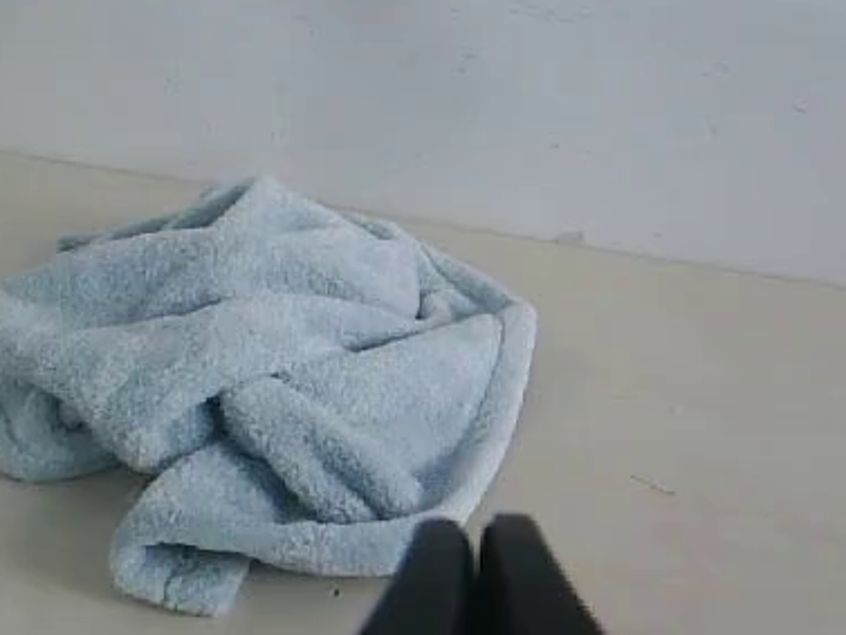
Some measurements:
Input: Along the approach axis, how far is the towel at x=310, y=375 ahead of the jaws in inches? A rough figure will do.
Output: 13 inches
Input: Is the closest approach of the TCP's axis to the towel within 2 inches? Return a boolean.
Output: false
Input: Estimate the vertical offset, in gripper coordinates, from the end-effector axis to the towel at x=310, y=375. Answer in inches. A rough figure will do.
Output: 5 inches down
